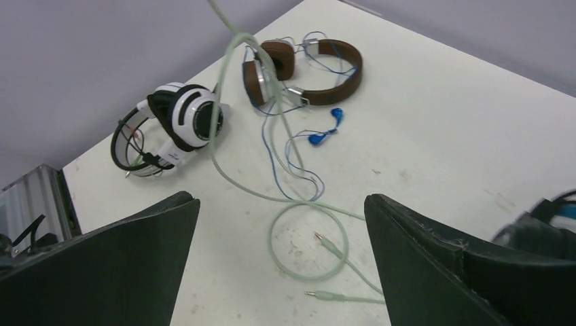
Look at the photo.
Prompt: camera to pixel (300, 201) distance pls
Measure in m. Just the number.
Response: 0.431

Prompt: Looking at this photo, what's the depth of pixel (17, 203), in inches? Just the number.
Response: 22.4

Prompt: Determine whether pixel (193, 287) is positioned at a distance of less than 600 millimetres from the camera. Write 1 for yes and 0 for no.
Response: 1

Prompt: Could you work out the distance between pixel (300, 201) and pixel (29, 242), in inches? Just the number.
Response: 18.4

